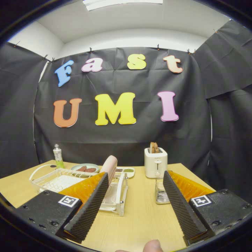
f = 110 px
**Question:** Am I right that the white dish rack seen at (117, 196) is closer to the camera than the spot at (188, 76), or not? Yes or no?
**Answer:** Yes.

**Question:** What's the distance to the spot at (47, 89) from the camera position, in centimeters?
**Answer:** 94.6 cm.

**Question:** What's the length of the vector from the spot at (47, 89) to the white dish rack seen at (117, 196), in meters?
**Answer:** 1.284 m.

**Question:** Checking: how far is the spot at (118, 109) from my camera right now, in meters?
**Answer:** 0.914 m.

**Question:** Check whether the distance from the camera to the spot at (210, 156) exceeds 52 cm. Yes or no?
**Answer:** Yes.

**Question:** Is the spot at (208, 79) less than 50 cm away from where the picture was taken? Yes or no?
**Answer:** No.

